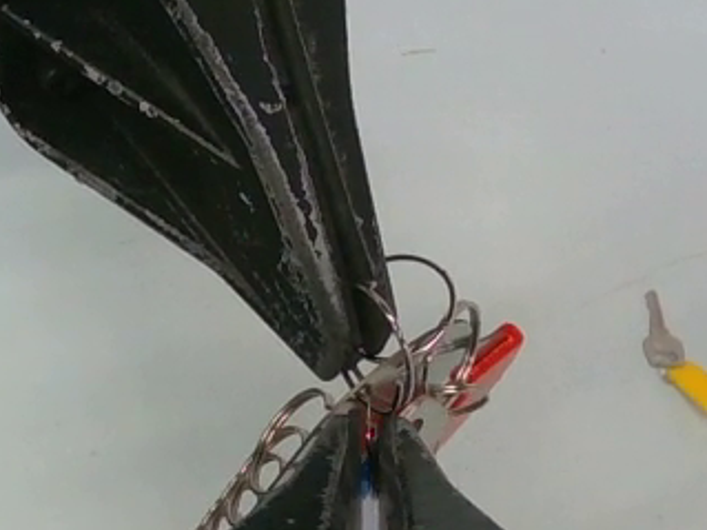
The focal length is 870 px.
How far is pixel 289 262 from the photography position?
14.2 centimetres

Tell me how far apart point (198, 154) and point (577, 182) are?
45.1 cm

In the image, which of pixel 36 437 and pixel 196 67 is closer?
pixel 196 67

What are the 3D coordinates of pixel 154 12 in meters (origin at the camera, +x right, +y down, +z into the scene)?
(-0.031, -0.039, 0.140)

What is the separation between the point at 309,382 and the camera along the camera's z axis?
0.450m

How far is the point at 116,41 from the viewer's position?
14.8 centimetres

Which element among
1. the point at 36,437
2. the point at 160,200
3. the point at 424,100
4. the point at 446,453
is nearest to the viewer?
the point at 160,200

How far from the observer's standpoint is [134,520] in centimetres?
39.6

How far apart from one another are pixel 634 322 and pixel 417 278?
0.137 meters

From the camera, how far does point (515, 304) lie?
1.655 feet

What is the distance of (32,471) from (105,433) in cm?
3.7

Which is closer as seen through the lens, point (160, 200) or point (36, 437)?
point (160, 200)

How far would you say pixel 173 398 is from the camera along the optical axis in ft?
1.412

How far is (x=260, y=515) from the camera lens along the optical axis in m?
0.098

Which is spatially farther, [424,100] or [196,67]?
[424,100]

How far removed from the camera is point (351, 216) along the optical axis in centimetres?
14.2

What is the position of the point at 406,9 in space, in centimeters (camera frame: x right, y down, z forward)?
(3.7, -17.4, 60.9)

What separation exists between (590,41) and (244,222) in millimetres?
549

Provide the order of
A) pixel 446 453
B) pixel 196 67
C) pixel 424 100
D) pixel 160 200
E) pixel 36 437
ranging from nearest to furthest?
1. pixel 196 67
2. pixel 160 200
3. pixel 36 437
4. pixel 446 453
5. pixel 424 100

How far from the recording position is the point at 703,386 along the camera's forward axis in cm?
48.9

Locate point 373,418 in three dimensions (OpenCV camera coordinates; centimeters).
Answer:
(0.3, 2.6, 14.7)

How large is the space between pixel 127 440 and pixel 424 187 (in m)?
0.233

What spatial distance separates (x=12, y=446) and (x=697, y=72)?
532mm
